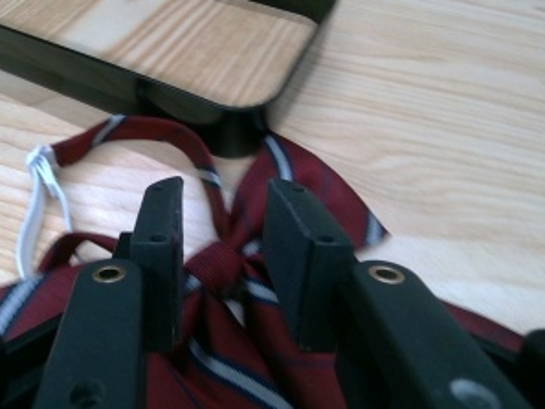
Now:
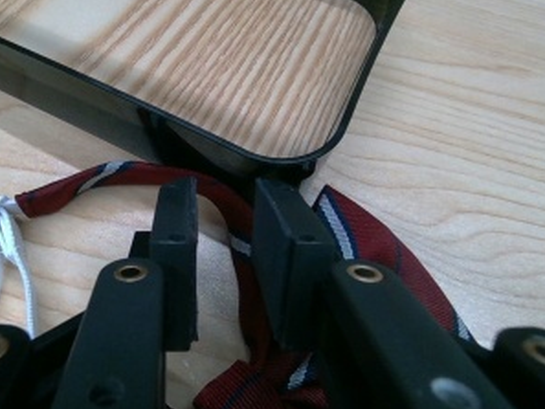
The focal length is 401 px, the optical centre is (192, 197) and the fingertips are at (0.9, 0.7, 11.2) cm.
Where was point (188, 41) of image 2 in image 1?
[182, 47]
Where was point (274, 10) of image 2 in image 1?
[245, 25]
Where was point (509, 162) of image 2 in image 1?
[426, 119]
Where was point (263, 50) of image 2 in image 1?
[237, 51]
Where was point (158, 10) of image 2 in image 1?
[160, 28]
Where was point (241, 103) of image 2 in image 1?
[219, 86]
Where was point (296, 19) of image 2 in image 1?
[262, 30]
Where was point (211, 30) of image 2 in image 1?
[199, 40]
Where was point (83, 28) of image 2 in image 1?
[104, 41]
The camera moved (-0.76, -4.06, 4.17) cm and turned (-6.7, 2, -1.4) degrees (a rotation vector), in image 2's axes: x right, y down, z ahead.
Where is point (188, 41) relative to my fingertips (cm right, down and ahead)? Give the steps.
Match in image 1: (182, 47)
Lens distortion: small
Corrected for the turn = (182, 47) rotated by (6.7, -2, 1.4) degrees = (172, -10)
Parallax in y = -10 - 41 = -51 px
Pixels from centre = -10 - 197 = -207 px
Depth = (focal length * move down - pixels from centre * move ahead) / parallax = (401 * (-4.06) - (-207) * 4.17) / (-51) = (-1628.06 - (-863.19)) / (-51) = -764.87 / (-51) = 15.0 cm
Right of the camera = (x - centre x) * depth / focal length = (188 - 192) * 15.0 / 401 = -0.1 cm
Down from the camera = (y - centre y) * depth / focal length = (41 - 197) * 15.0 / 401 = -5.8 cm
Offset = (right, down, depth) - fingertips = (-0.1, -5.8, 15.0) - (0.9, 0.7, 11.2) = (-1.0, -6.5, 3.8) cm
Is that point where the fingertips would close? no
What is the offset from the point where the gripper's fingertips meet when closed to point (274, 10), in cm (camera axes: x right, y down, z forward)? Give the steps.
Match in image 1: (245, 25)
Lens distortion: small
Corrected for the turn = (245, 25) rotated by (6.7, -2, 1.4) degrees = (239, -32)
Parallax in y = -32 - 10 = -42 px
Pixels from centre = -32 - 197 = -229 px
Depth = (focal length * move down - pixels from centre * move ahead) / parallax = (401 * (-4.06) - (-229) * 4.17) / (-42) = (-1628.06 - (-954.93)) / (-42) = -673.13 / (-42) = 16.0 cm
Right of the camera = (x - centre x) * depth / focal length = (274 - 192) * 16.0 / 401 = 3.3 cm
Down from the camera = (y - centre y) * depth / focal length = (10 - 197) * 16.0 / 401 = -7.5 cm
Offset = (right, down, depth) - fingertips = (3.3, -7.5, 16.0) - (0.9, 0.7, 11.2) = (2.4, -8.2, 4.8) cm
Is that point where the fingertips would close? no
